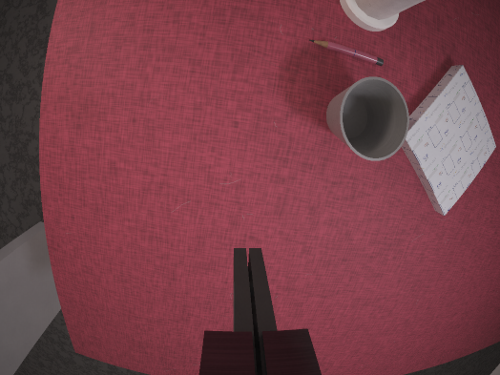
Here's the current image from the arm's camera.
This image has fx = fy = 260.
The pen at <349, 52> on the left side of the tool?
no
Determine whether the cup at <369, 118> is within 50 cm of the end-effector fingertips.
yes
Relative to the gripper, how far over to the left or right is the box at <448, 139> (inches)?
right: 12.5 in
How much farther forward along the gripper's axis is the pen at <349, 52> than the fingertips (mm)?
179 mm
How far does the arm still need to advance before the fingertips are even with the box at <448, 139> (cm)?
16.2 cm
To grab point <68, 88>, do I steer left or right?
left
